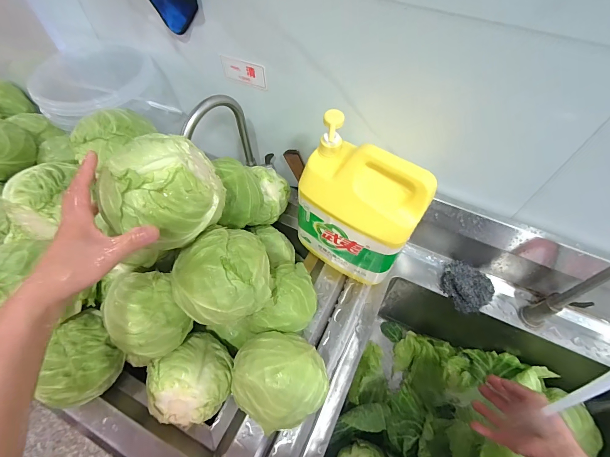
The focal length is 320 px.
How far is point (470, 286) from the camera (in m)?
0.609
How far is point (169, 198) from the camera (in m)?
0.346
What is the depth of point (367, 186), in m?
0.486
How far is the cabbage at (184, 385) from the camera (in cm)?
49.8
